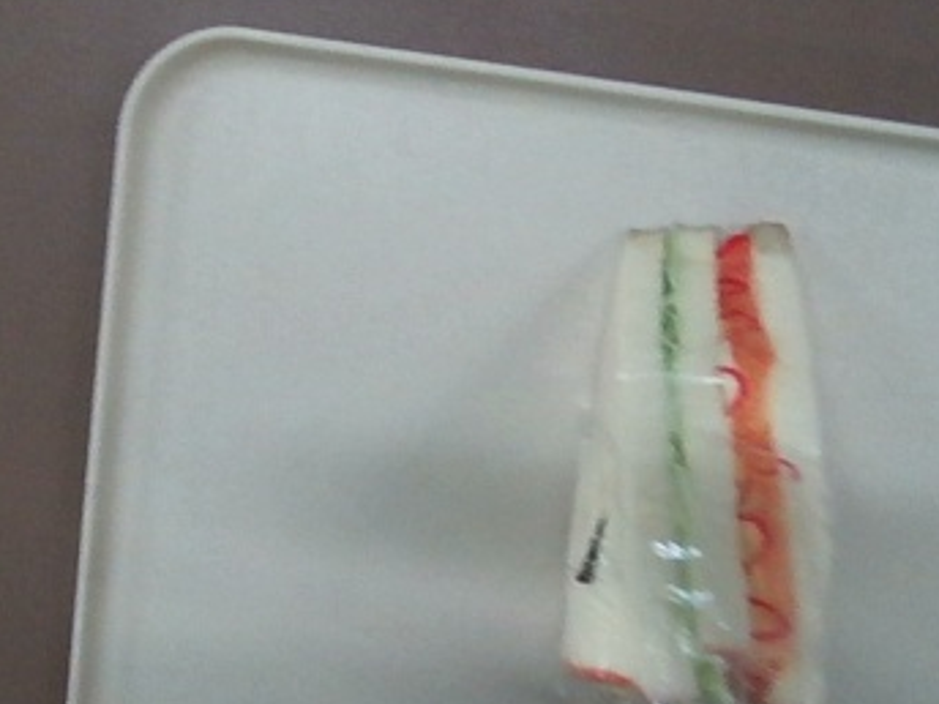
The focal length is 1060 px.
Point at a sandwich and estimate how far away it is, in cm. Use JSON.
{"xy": [708, 484], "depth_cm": 26.9}
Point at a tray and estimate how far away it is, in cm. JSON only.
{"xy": [334, 473], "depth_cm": 34.4}
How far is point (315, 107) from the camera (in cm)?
32.1
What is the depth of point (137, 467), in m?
0.350
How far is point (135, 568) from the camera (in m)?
0.357
